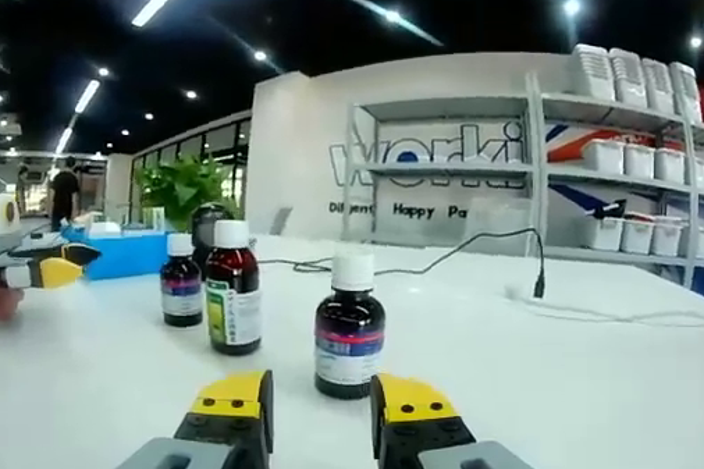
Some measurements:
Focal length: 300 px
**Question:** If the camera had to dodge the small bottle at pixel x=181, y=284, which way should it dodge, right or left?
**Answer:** right

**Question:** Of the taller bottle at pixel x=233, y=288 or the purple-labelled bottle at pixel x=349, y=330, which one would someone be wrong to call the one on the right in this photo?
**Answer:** the taller bottle

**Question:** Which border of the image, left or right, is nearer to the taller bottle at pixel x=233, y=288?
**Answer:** left

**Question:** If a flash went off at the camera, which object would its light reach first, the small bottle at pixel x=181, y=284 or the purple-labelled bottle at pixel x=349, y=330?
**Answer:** the purple-labelled bottle

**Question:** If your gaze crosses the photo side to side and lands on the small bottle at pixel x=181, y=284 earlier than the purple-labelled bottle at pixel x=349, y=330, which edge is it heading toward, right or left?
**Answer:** right

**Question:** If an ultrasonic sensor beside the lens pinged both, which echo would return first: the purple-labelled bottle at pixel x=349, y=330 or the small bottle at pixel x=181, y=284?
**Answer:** the purple-labelled bottle

